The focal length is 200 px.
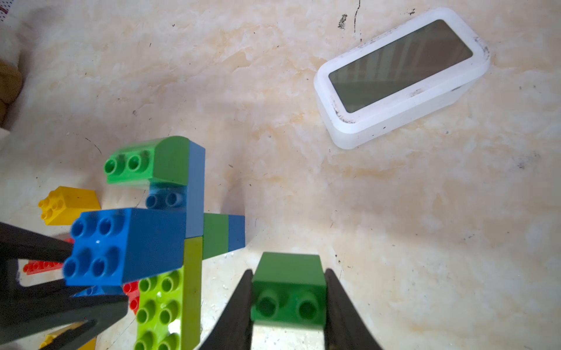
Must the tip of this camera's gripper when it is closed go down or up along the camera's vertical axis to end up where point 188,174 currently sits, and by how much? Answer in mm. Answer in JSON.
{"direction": "up", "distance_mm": 49}

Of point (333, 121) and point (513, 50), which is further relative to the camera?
point (513, 50)

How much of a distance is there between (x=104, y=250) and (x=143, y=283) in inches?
1.77

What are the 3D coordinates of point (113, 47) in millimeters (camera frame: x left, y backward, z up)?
(288, -334, 198)

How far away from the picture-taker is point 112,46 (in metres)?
0.336

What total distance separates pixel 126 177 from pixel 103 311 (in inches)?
3.18

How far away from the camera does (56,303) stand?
0.107 metres

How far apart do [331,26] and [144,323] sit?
327mm

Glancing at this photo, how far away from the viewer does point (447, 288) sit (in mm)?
168

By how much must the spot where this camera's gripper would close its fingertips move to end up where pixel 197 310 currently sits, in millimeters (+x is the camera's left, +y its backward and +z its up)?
(55, -29, -32)

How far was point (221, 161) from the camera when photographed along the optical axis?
241 millimetres

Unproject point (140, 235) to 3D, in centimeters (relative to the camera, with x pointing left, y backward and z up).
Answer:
(6.9, -9.6, -2.9)

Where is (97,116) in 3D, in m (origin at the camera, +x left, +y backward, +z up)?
(0.288, -0.304, 0.080)

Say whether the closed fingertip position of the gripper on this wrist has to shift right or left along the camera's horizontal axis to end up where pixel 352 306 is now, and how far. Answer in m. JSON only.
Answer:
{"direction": "right", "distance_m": 0.025}

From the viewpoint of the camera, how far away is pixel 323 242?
197mm

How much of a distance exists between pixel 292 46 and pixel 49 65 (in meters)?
0.455

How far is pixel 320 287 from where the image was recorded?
0.265 ft

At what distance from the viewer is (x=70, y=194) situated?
0.243 meters

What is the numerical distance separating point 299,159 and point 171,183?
13.4 cm

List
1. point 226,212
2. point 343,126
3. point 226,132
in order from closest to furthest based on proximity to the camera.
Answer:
point 343,126 < point 226,212 < point 226,132

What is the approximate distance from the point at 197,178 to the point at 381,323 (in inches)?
7.61

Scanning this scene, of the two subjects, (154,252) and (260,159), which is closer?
(154,252)

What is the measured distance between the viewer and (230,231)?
18.3cm

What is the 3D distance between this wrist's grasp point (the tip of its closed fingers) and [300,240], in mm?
109

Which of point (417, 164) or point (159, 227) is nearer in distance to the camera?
point (159, 227)

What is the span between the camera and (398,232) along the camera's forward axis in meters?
0.185

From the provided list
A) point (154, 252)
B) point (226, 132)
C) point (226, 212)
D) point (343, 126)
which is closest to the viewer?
point (154, 252)
